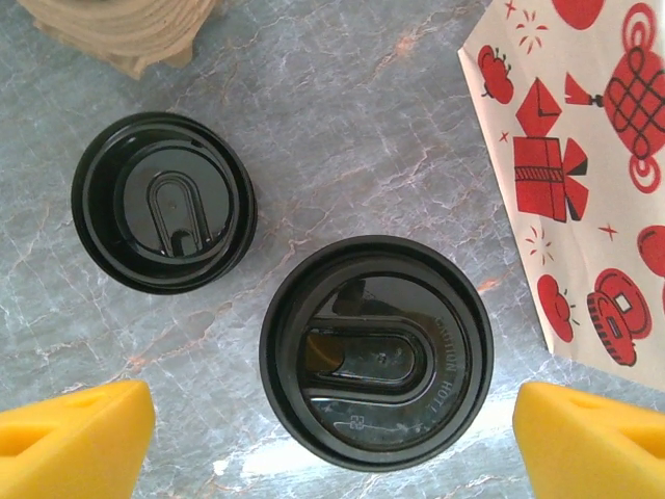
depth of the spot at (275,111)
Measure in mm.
267
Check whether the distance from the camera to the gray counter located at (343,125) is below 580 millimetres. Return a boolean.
true
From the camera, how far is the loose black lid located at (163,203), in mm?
217
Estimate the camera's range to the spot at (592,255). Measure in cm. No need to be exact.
20
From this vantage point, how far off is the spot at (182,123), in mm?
197
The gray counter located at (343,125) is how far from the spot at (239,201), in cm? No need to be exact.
10
